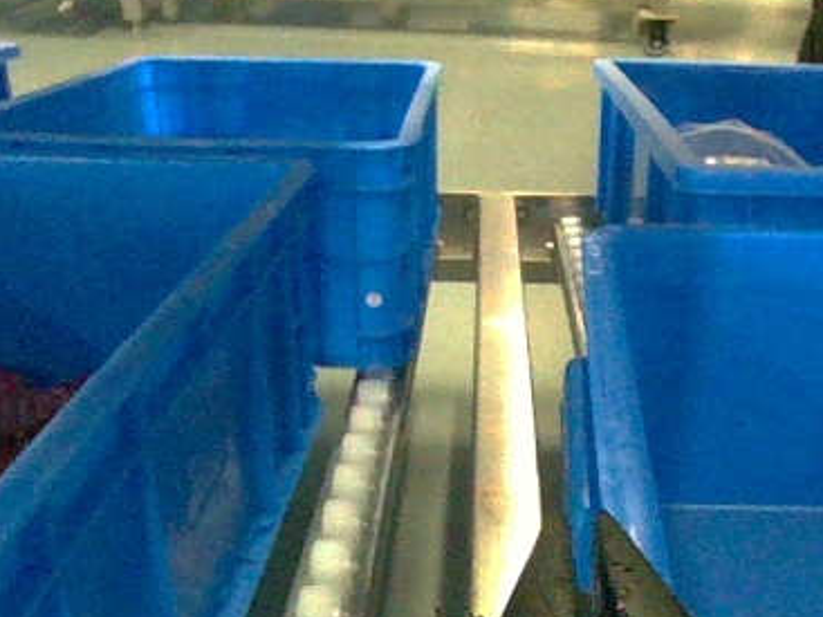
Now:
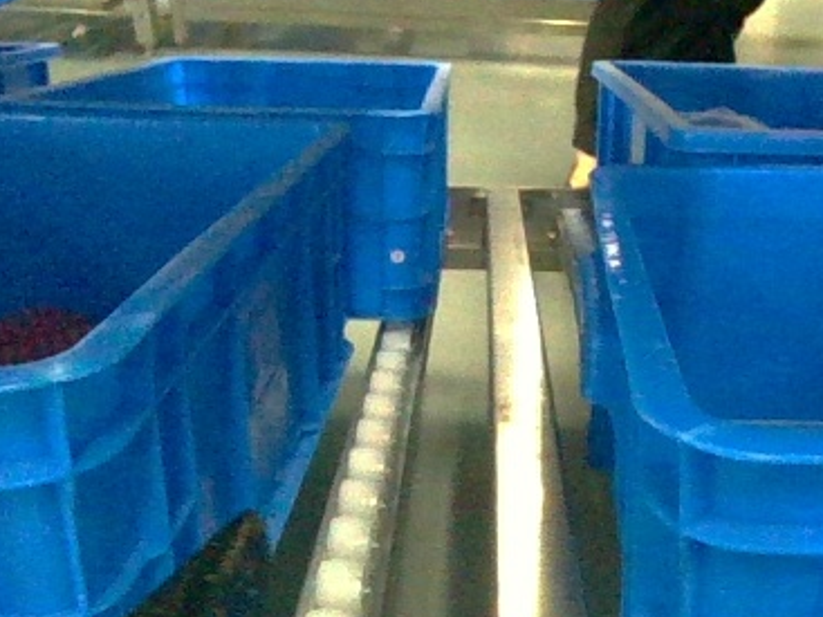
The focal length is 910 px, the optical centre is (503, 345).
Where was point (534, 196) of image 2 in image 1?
[531, 203]
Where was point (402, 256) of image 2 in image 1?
[379, 300]
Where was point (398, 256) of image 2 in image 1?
[374, 300]
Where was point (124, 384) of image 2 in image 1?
out of view
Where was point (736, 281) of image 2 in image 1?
[750, 355]
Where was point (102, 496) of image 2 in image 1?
out of view
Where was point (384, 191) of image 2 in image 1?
[357, 231]
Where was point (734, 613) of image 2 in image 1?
out of view
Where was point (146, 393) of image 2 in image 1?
out of view
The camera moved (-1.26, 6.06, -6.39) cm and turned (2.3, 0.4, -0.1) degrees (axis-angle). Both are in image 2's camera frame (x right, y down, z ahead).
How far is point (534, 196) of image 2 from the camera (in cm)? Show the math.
Match in image 1: (531, 203)
Lens distortion: small
Corrected for the turn = (531, 203) rotated by (-2.3, -0.4, 0.1) degrees = (525, 240)
Parallax in y = 240 - 196 = 44 px
Pixels from centre = 240 - 345 = -105 px
Depth = (focal length * move down - pixels from centre * move ahead) / parallax = (910 * 6.06 - (-105) * (-6.39)) / 44 = (5514.6 - 670.95) / 44 = 4843.65 / 44 = 110.1 cm
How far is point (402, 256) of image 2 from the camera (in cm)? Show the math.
Match in image 1: (379, 300)
Lens distortion: small
Corrected for the turn = (379, 300) rotated by (-2.3, -0.4, 0.1) degrees = (373, 336)
Parallax in y = 336 - 256 = 80 px
Pixels from centre = 336 - 345 = -9 px
Depth = (focal length * move down - pixels from centre * move ahead) / parallax = (910 * 6.06 - (-9) * (-6.39)) / 80 = (5514.6 - 57.51) / 80 = 5457.09 / 80 = 68.2 cm
